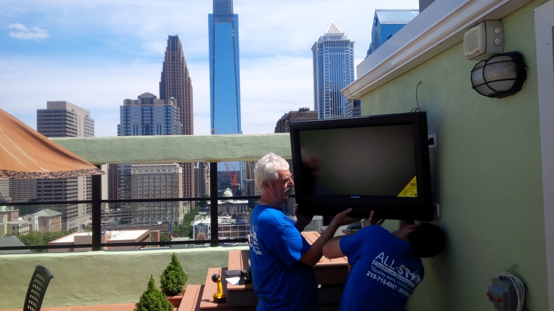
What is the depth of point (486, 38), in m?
1.492
